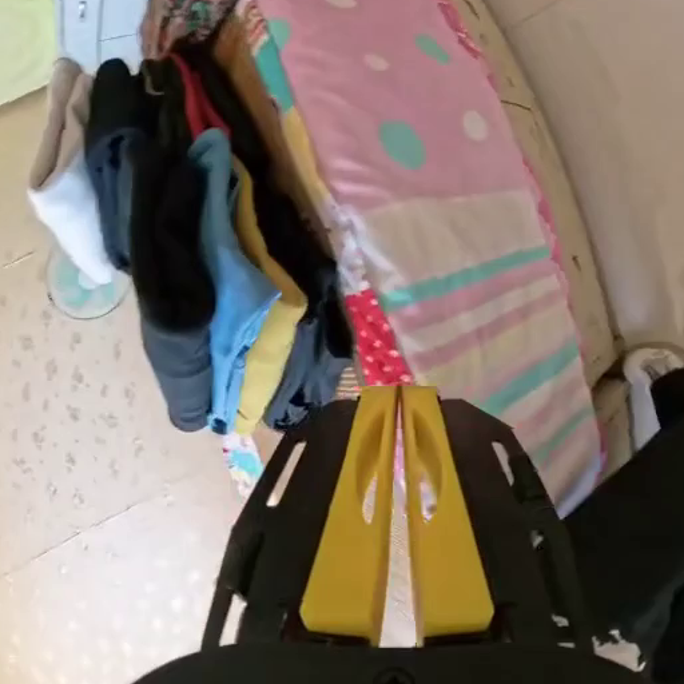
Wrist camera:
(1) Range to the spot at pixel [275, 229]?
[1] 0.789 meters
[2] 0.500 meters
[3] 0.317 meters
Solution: [2] 0.500 meters
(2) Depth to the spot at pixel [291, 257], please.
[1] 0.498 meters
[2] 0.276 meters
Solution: [1] 0.498 meters
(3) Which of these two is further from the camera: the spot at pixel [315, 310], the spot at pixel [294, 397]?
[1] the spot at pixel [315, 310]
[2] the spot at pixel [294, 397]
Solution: [2] the spot at pixel [294, 397]
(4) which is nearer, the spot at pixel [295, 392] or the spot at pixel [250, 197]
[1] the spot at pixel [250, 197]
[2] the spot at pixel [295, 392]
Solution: [1] the spot at pixel [250, 197]
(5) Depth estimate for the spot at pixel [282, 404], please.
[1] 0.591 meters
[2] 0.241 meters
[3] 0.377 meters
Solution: [1] 0.591 meters
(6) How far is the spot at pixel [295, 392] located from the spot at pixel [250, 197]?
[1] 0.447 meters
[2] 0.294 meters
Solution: [2] 0.294 meters
